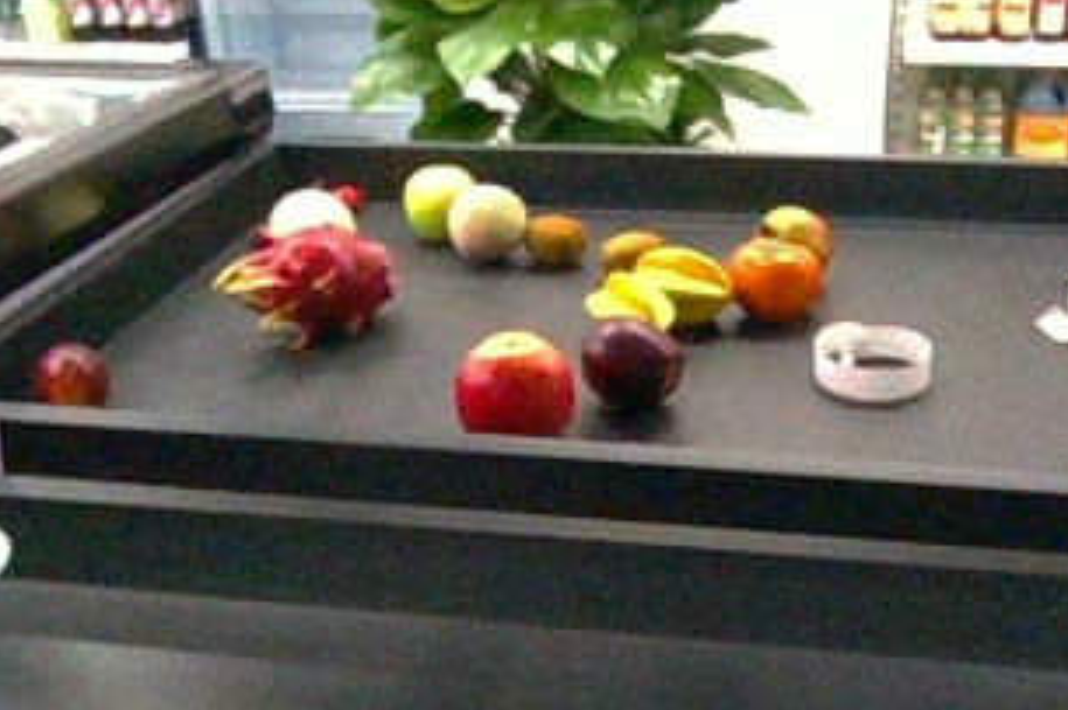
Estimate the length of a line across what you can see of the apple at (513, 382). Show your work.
True size ≈ 8.9 cm
Edges: (456, 382), (572, 382)
Apparent size = 572 - 456 = 116 px
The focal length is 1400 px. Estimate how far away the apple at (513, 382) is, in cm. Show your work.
Distance from the camera = focal length · true size / apparent size = 1400 · 8.9 / 116 = 107.4 cm
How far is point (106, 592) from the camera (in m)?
0.922
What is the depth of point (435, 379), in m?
1.204
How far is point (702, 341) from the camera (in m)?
1.273
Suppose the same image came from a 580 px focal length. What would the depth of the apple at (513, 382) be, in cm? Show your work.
Distance from the camera = focal length · true size / apparent size = 580 · 8.9 / 116 = 44.5 cm
